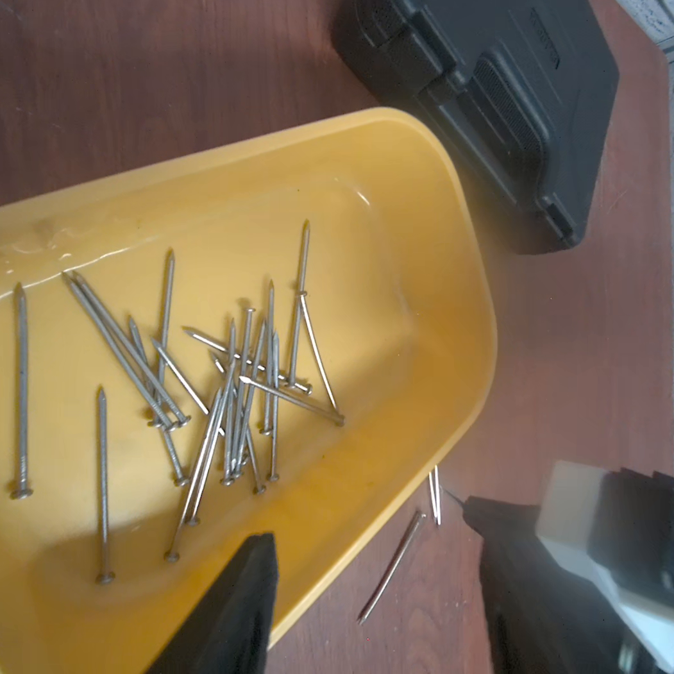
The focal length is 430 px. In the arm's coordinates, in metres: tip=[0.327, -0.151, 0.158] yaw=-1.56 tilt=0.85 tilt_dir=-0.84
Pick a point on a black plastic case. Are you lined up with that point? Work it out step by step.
Black plastic case: pixel (467, 31)
Where the gripper would land if lowered straight down: (184, 429)
Gap right in the image ~ 0.128 m
Gap up in the image ~ 0.203 m
Image right, in the arm's axes = (cos(yaw), sin(yaw)) = (cos(-1.56), sin(-1.56)) = (0.011, -1.000)
Image up, in the arm's axes = (-sin(yaw), cos(yaw)) = (1.000, 0.011)
Move = gap right * image right + gap up * image up = 0.128 * (0.011, -1.000) + 0.203 * (1.000, 0.011) = (0.204, -0.126) m
Goal = tip + move = (0.327, -0.151) + (0.204, -0.126) = (0.531, -0.277) m
Distance to move = sqrt(0.204**2 + (-0.126)**2) = 0.240 m
Lined up (within 0.02 m)? 0.240 >= 0.02, so no
